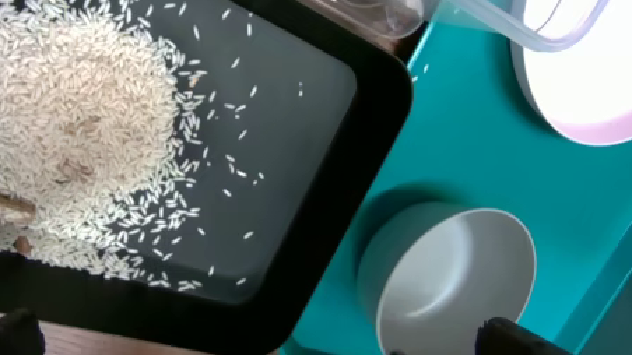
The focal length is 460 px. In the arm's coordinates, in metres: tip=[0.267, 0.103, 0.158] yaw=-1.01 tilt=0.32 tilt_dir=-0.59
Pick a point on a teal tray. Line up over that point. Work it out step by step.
Teal tray: pixel (478, 157)
Going straight down, the gripper lands at: (170, 140)
Offset right in the image ≈ 0.210 m
Offset up in the image ≈ -0.025 m
Image right, in the arm's axes = (cos(yaw), sin(yaw)) = (cos(-1.01), sin(-1.01)) = (0.532, -0.847)
Image up, in the arm's axes = (-sin(yaw), cos(yaw)) = (0.847, 0.532)
Move = offset right × image right + offset up × image up = 0.210 × (0.532, -0.847) + (-0.025) × (0.847, 0.532) = (0.091, -0.191) m
Target = tip + move = (0.267, 0.103) + (0.091, -0.191) = (0.358, -0.088) m
Length of the move = √(0.091² + (-0.191)²) = 0.212 m
Lined up to begin with (within 0.02 m)? 0.212 ≥ 0.02, so no
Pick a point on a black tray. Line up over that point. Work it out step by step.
Black tray: pixel (320, 136)
Going straight down, the gripper lands at: (170, 140)
Offset right in the image ≈ 0.089 m
Offset up in the image ≈ -0.003 m
Image right, in the arm's axes = (cos(yaw), sin(yaw)) = (cos(-1.01), sin(-1.01)) = (0.532, -0.847)
Image up, in the arm's axes = (-sin(yaw), cos(yaw)) = (0.847, 0.532)
Move = offset right × image right + offset up × image up = 0.089 × (0.532, -0.847) + (-0.003) × (0.847, 0.532) = (0.045, -0.077) m
Target = tip + move = (0.267, 0.103) + (0.045, -0.077) = (0.312, 0.026) m
Length of the move = √(0.045² + (-0.077)²) = 0.089 m
Lined up to begin with (within 0.02 m)? 0.089 ≥ 0.02, so no
